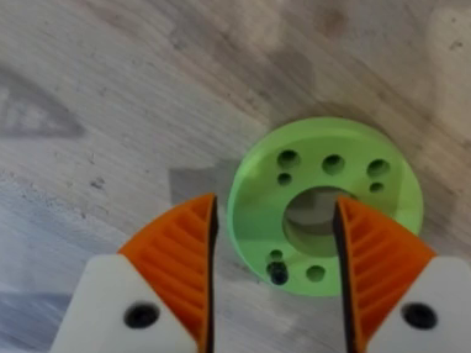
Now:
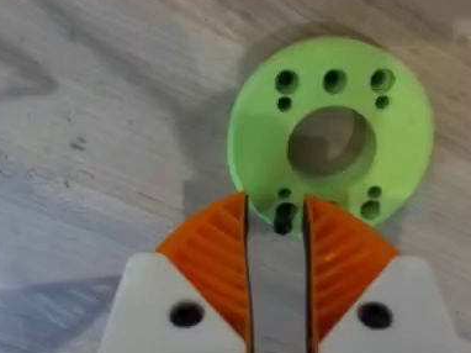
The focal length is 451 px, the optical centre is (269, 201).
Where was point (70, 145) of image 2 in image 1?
[90, 183]
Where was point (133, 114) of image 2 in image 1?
[151, 165]
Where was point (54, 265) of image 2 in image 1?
[64, 281]
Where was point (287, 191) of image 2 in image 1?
[279, 253]
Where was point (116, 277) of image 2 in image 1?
hidden
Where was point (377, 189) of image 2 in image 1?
hidden
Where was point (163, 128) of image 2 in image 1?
[176, 181]
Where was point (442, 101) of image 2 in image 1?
[439, 194]
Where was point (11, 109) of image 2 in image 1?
[40, 145]
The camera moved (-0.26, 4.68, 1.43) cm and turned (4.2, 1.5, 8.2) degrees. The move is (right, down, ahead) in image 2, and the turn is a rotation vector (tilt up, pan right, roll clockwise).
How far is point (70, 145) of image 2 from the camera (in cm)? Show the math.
Same point in image 1: (90, 183)
Lens distortion: small
Without the rotation = (90, 183) rotated by (-4.2, -1.5, -8.2) degrees = (77, 243)
Parallax in y = 243 - 145 = 98 px
Pixels from centre = 243 - 201 = 42 px
Depth = (focal length * move down - pixels from centre * move ahead) / parallax = (451 * 4.68 - 42 * 1.43) / 98 = (2110.68 - 60.06) / 98 = 2050.62 / 98 = 20.9 cm
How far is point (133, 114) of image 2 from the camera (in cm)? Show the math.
Same point in image 1: (151, 165)
Lens distortion: small
Without the rotation = (151, 165) rotated by (-4.2, -1.5, -8.2) degrees = (137, 216)
Parallax in y = 216 - 114 = 102 px
Pixels from centre = 216 - 201 = 15 px
Depth = (focal length * move down - pixels from centre * move ahead) / parallax = (451 * 4.68 - 15 * 1.43) / 102 = (2110.68 - 21.45) / 102 = 2089.23 / 102 = 20.5 cm
